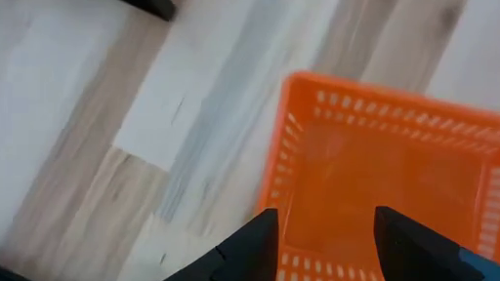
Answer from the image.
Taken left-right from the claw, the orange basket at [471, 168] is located 10.8cm to the right.
